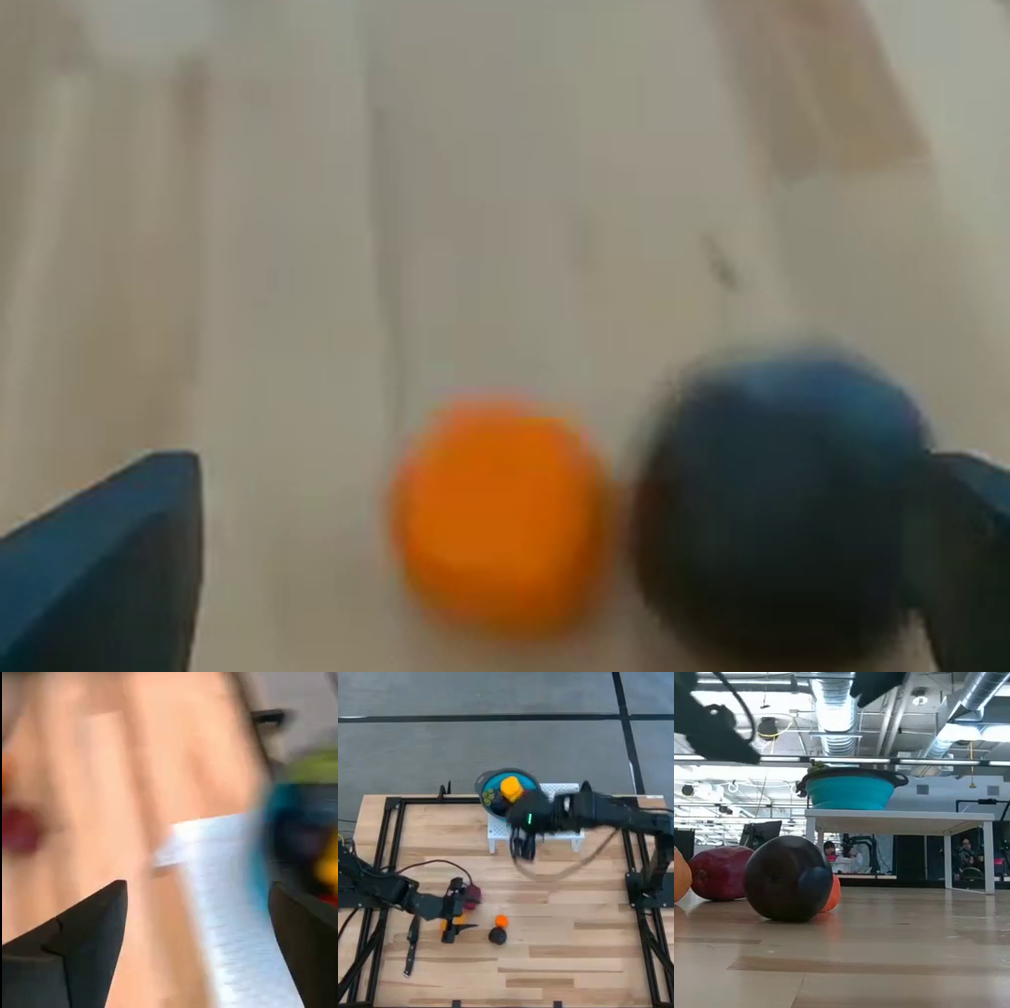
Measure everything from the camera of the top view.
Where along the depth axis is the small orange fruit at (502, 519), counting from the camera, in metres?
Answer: That's 0.228 m.
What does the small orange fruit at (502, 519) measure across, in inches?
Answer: I'd estimate 1.6 in.
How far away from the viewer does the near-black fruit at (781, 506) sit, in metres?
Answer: About 0.206 m.
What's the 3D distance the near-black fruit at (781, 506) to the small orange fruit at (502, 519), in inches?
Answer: Around 1.9 in.
